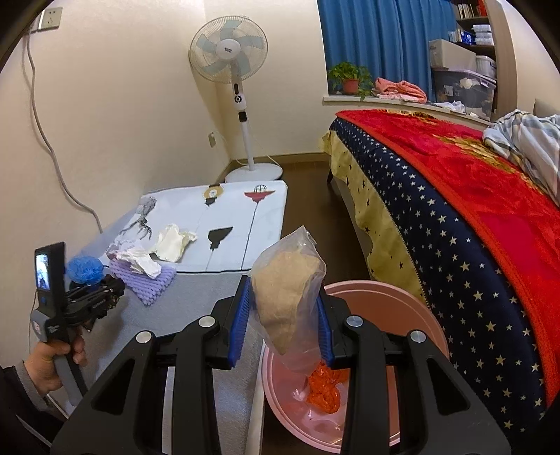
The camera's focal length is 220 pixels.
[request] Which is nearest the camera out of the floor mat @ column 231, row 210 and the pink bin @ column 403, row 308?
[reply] the pink bin
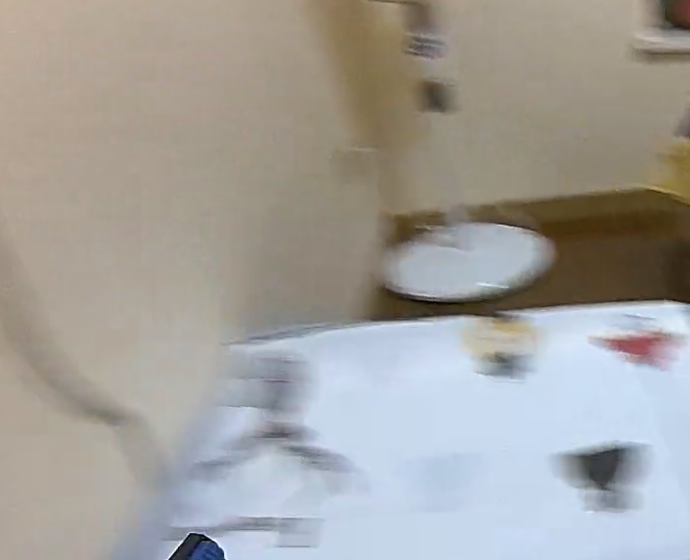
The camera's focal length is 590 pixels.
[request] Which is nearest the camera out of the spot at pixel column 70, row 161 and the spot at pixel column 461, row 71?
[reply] the spot at pixel column 70, row 161
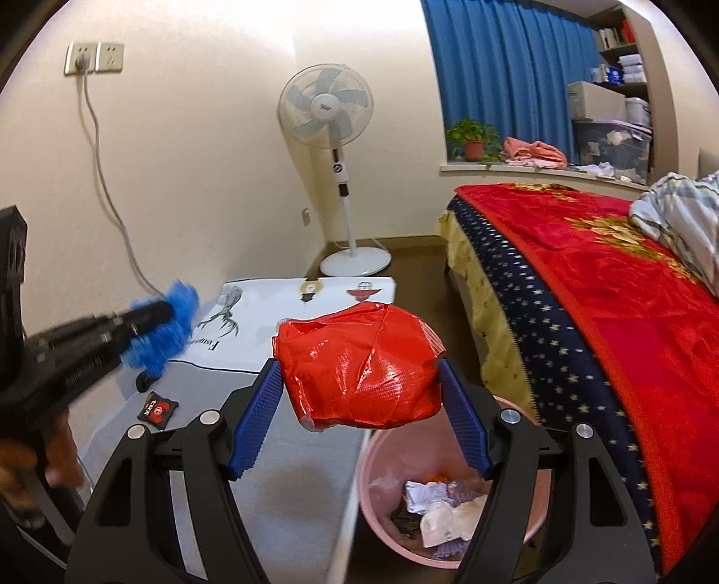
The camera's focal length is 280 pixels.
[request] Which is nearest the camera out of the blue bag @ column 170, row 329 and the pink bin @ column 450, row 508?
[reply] the blue bag
